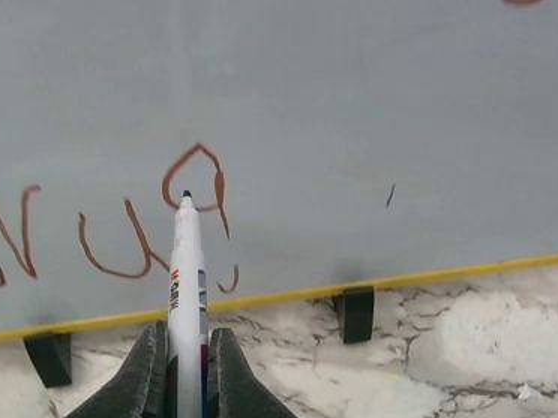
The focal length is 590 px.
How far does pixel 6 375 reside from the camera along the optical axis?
0.27 metres

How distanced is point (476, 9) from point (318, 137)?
0.06 m

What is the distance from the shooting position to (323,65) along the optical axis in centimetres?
17.9

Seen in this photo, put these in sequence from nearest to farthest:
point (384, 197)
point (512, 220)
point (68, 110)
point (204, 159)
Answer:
point (68, 110) → point (204, 159) → point (384, 197) → point (512, 220)

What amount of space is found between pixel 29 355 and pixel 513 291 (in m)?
0.23

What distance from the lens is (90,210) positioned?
202mm

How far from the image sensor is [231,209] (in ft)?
0.70

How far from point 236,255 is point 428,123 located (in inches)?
3.36

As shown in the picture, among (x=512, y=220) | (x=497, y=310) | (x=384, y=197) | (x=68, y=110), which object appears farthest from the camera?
(x=497, y=310)

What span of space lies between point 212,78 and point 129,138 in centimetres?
3.3

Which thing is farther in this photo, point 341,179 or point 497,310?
point 497,310

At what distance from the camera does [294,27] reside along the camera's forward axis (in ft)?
0.56

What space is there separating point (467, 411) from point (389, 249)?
0.265 ft

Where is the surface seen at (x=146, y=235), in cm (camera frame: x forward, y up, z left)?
(21.6, -1.0, 5.0)

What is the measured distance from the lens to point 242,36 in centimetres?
16.7

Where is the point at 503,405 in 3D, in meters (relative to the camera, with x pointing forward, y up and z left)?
(0.257, -0.085, -0.097)

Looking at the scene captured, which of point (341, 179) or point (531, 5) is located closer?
point (531, 5)

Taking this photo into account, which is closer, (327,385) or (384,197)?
(384,197)

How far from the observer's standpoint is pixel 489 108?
0.671ft

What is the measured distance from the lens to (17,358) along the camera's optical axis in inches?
10.62

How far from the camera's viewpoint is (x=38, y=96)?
168 mm

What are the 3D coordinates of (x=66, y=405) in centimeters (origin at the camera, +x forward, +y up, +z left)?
(25.8, -9.1, 9.9)

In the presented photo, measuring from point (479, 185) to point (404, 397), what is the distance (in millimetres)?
99
